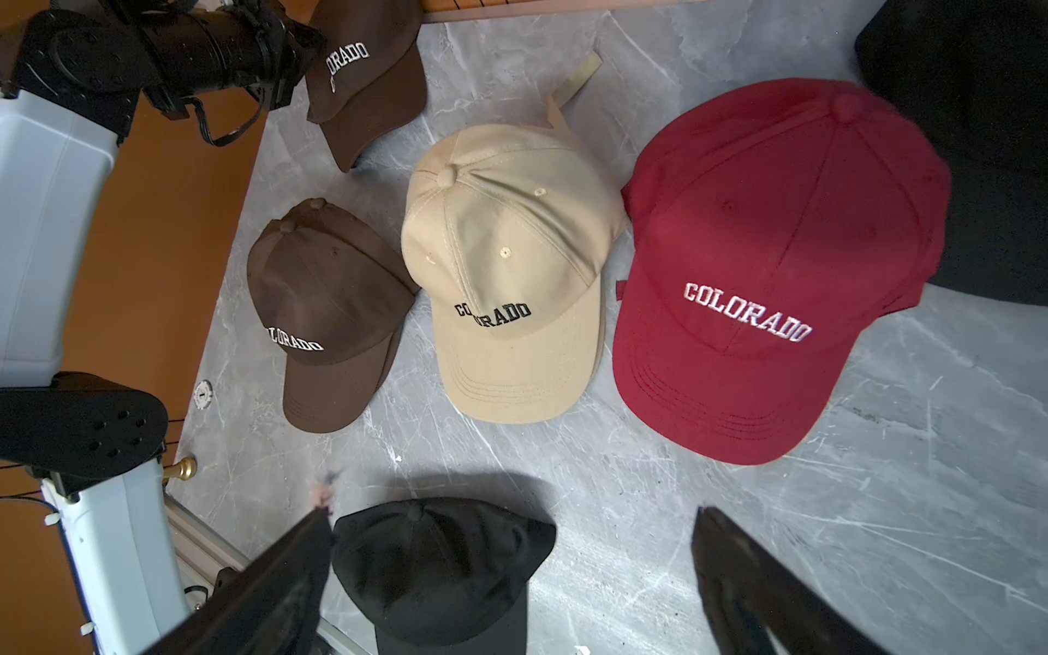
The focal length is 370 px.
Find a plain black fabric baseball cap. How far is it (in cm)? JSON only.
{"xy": [434, 563], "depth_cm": 31.2}
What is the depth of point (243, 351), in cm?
54.1
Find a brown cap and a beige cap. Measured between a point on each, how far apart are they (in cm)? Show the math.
Brown cap: pixel (333, 287), depth ≈ 35.9 cm
Beige cap: pixel (514, 221), depth ≈ 28.2 cm
Difference in the image plane ≈ 18.1 cm
Depth difference = 35.9 − 28.2 = 7.7 cm
Total distance = √(difference in the image plane² + depth difference²) = √(18.1² + 7.7²) = 19.7 cm
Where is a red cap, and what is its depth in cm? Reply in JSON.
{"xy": [787, 192], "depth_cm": 20.8}
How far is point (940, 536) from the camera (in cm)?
25.5
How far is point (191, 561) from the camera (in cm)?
52.8
